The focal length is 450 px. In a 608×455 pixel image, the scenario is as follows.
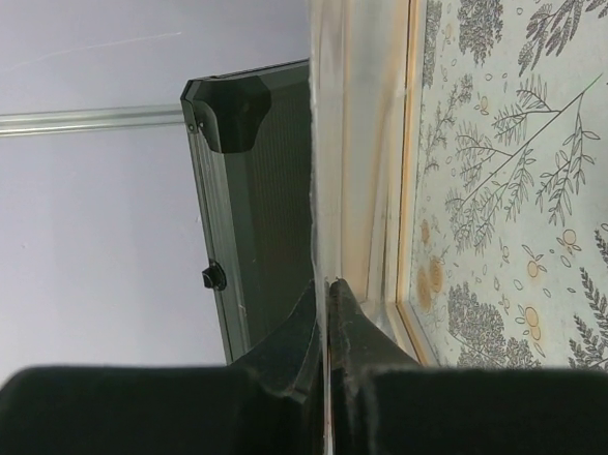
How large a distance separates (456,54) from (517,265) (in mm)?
140

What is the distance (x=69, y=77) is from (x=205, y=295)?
0.407m

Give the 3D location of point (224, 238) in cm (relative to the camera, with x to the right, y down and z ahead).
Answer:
(-6.5, 0.9, 37.6)

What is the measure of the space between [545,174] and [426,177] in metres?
0.165

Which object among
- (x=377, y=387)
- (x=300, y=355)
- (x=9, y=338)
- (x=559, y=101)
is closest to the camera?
(x=377, y=387)

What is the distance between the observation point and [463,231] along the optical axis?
287mm

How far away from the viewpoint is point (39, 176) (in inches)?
32.47

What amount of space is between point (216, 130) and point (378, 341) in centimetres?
27.1

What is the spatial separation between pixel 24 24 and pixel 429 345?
0.600m

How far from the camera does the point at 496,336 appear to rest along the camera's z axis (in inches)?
9.83

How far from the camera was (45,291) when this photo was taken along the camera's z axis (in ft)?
2.639

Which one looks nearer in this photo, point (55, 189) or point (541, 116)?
point (541, 116)

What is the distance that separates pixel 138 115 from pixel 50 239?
0.884ft

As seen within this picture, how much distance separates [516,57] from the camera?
0.206 m

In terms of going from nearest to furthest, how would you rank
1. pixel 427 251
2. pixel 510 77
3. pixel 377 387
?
pixel 377 387
pixel 510 77
pixel 427 251

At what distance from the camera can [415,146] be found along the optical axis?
0.372 meters

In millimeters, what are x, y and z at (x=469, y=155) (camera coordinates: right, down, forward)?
(101, -44, 268)

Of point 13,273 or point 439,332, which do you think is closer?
point 439,332

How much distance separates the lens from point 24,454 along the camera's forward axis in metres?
0.031

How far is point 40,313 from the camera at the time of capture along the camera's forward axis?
800 millimetres

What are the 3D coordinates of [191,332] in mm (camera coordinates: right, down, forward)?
(-198, 186, 799)

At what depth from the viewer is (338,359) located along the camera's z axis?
0.266 feet

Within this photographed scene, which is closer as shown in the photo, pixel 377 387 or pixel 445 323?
pixel 377 387
